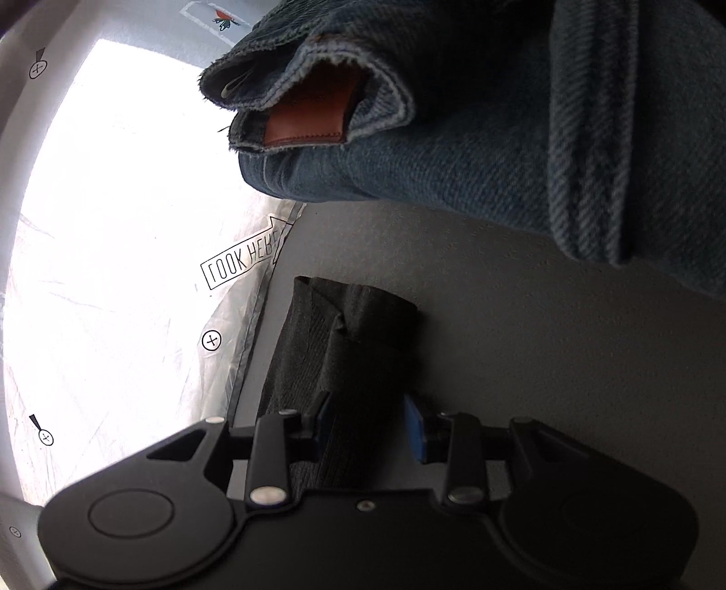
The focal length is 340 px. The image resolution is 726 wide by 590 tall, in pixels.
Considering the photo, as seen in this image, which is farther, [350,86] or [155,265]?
[155,265]

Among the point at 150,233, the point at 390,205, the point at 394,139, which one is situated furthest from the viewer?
the point at 150,233

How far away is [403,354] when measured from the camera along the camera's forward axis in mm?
163

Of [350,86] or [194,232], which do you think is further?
[194,232]

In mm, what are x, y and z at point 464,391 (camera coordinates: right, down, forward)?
(42, 34, 146)

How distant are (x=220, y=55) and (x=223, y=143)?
0.12 metres

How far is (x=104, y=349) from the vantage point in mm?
323

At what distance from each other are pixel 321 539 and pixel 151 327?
418 mm

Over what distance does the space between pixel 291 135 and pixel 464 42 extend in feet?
0.25

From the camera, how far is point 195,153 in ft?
1.08

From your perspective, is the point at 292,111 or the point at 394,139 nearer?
the point at 394,139

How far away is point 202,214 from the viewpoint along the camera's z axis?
1.189ft

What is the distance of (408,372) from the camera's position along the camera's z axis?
0.556 feet

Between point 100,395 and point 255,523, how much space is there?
43.2 centimetres

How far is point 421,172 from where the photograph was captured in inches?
2.86

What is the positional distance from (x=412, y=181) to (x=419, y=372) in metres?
0.11

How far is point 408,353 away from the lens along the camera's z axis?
167 millimetres

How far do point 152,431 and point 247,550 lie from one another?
45.6cm

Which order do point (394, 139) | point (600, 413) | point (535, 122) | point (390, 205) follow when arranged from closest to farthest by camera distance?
point (535, 122)
point (394, 139)
point (600, 413)
point (390, 205)

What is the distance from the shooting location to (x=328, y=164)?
10.5cm

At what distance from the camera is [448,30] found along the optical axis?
0.05 meters

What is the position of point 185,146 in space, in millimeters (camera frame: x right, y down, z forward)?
(-218, -200, 320)

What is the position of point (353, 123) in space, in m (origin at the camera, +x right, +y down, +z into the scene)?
(-0.005, -0.053, 0.082)
